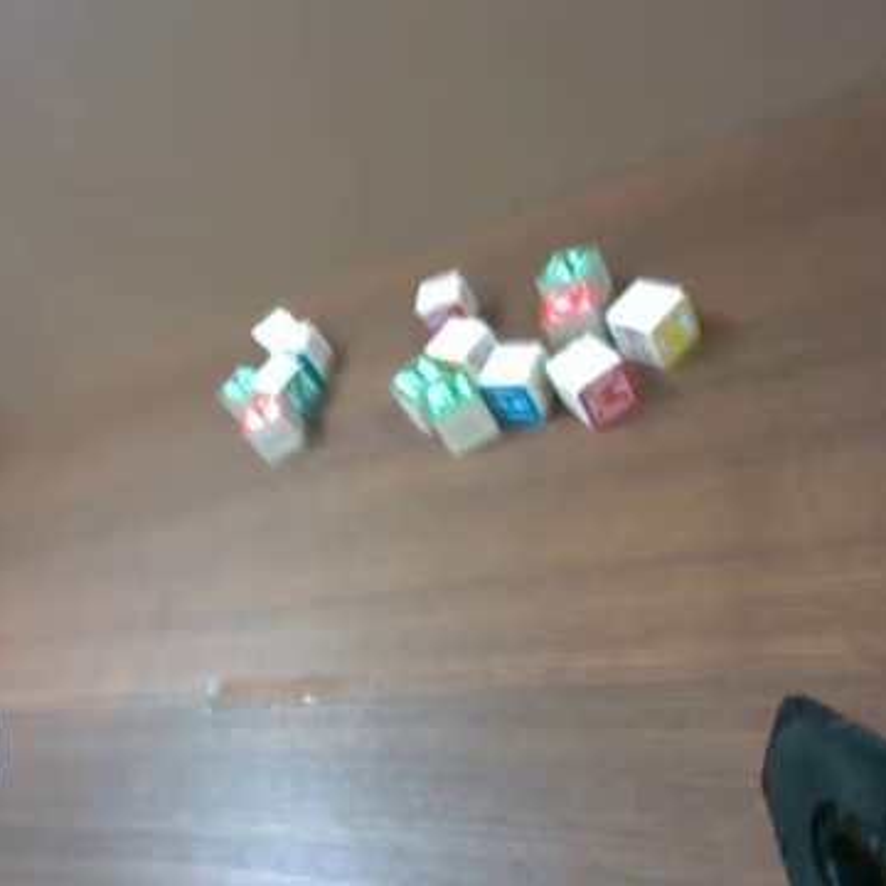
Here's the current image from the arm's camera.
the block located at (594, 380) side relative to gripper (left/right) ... Right.
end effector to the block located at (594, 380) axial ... 12 in.
